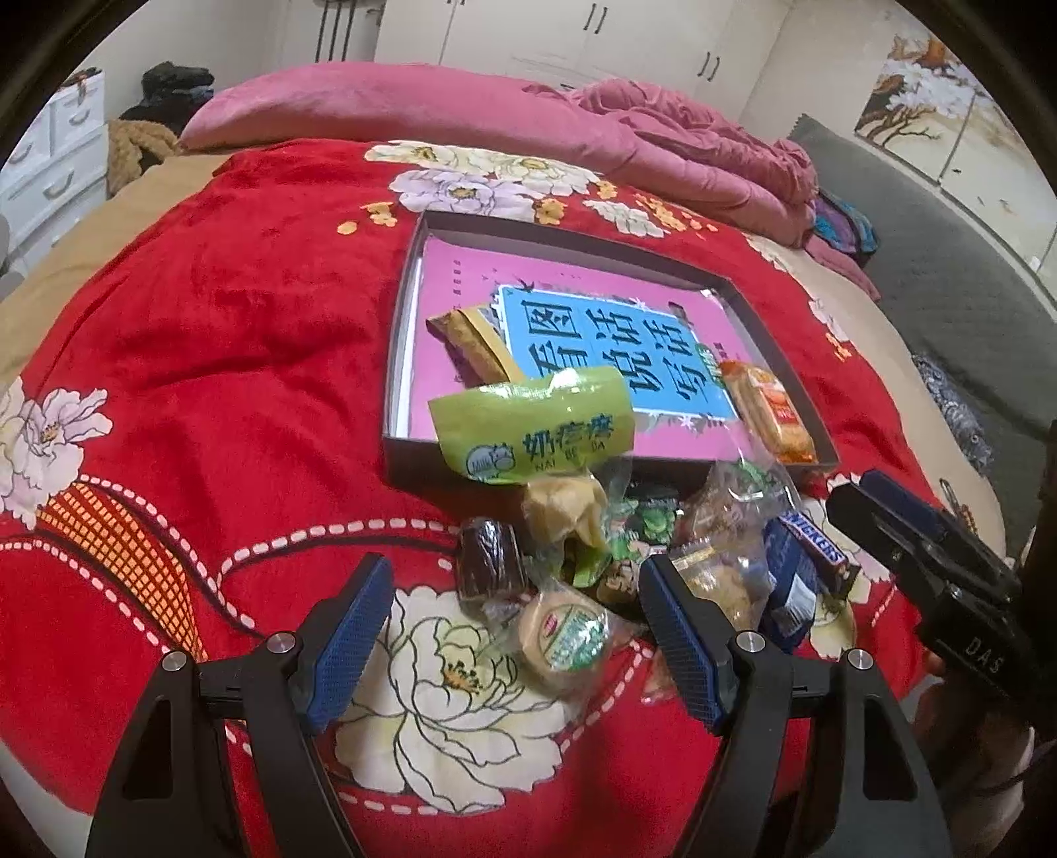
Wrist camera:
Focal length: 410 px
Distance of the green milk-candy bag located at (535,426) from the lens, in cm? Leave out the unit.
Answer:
15.5
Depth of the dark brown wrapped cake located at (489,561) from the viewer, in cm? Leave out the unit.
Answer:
15.1
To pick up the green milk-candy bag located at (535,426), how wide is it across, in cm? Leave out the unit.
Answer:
3.9
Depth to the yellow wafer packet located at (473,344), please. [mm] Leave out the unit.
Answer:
206
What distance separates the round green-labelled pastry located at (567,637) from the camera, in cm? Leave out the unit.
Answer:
13.8
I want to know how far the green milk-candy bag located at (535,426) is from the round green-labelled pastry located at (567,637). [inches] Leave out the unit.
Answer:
3.2
